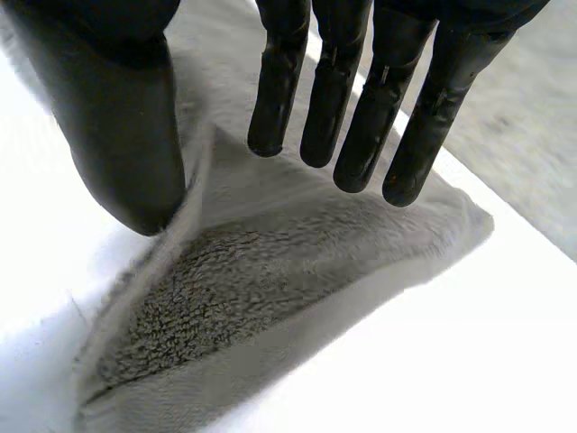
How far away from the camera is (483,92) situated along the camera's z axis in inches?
19.58

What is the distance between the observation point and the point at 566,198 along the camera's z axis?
46.5cm

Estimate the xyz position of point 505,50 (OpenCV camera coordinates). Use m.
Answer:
(0.295, -0.218, 0.472)

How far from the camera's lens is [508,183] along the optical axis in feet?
1.647

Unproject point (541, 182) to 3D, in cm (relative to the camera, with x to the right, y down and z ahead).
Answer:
(34.8, -4.2, 47.8)

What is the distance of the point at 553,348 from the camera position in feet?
1.130

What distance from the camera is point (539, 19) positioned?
1.458ft

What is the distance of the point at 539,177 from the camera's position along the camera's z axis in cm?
47.8

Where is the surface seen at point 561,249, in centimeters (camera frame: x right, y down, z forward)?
(37.4, 4.9, 47.7)

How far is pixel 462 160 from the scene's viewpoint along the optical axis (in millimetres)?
531

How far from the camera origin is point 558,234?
1.568ft

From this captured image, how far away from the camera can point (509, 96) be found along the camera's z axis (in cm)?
48.0
